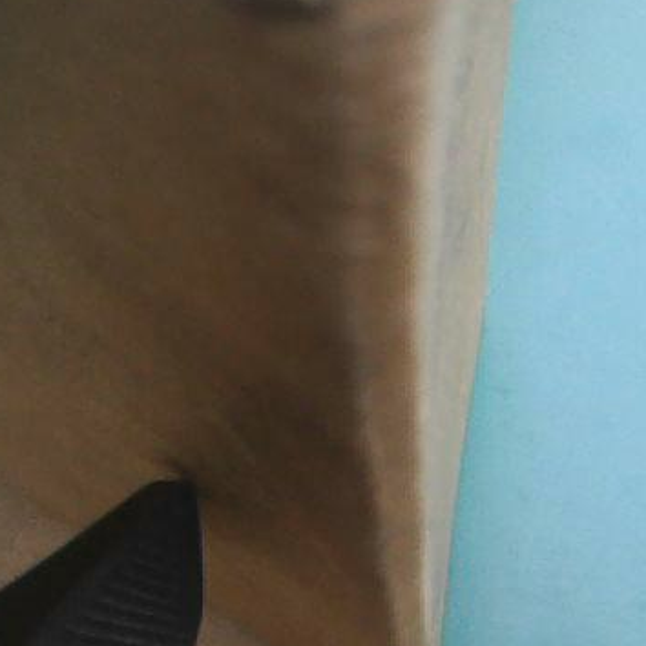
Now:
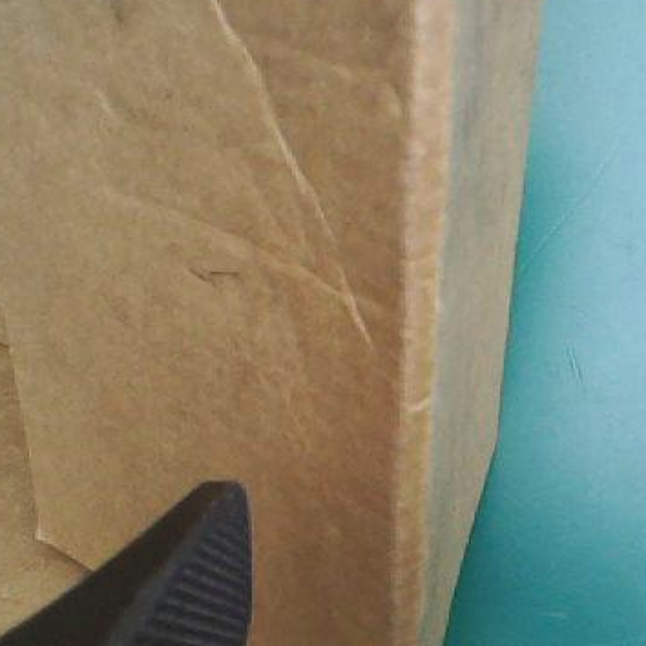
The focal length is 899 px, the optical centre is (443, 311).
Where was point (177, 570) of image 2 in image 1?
on the gripper
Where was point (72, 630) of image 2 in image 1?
on the gripper
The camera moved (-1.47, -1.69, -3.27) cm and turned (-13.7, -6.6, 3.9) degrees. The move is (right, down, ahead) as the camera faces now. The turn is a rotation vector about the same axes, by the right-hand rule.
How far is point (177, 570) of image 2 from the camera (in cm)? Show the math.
Same point in image 1: it moves with the camera, so can't triangulate
Estimated depth ≈ 9.4 cm
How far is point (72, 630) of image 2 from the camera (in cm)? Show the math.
Same point in image 1: it moves with the camera, so can't triangulate
Estimated depth ≈ 8.2 cm
